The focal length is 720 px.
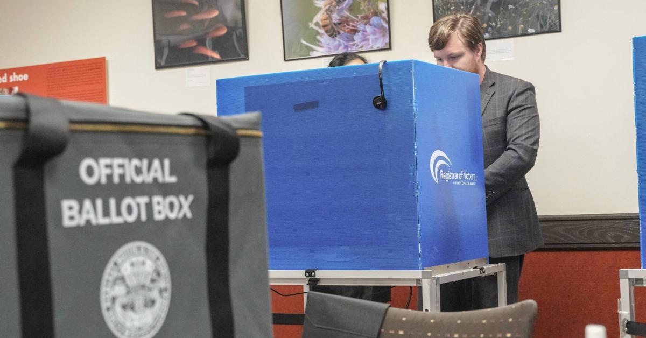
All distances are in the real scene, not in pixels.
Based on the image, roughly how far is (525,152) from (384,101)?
66 centimetres

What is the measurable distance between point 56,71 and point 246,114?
360cm

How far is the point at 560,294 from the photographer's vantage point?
297 centimetres

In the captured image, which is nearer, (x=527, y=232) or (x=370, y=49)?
(x=527, y=232)

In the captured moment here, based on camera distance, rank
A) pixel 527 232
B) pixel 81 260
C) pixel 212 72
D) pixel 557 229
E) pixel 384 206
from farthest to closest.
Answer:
pixel 212 72 → pixel 557 229 → pixel 527 232 → pixel 384 206 → pixel 81 260

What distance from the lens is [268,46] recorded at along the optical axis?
3.39m

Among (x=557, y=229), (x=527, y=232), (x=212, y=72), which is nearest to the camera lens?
(x=527, y=232)

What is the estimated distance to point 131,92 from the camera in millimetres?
3723

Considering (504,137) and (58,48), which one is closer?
(504,137)

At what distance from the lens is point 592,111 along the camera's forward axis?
2857 mm

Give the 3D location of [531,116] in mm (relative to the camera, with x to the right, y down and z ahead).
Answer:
(623, -157, 2141)

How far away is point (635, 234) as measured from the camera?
2818 mm

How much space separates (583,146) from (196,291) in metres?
2.59

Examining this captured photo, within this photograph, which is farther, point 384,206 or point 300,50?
point 300,50

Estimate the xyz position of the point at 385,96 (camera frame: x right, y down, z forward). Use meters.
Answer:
(0.14, -0.16, 1.60)

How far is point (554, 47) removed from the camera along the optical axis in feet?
9.48

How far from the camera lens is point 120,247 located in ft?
1.65

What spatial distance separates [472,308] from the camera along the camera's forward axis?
210cm

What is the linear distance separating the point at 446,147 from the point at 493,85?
23.4 inches

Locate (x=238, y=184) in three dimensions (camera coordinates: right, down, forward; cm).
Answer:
(-7, 1, 60)

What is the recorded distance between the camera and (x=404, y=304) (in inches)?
125

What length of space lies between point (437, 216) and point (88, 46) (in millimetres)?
2772

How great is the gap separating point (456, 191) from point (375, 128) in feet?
0.97
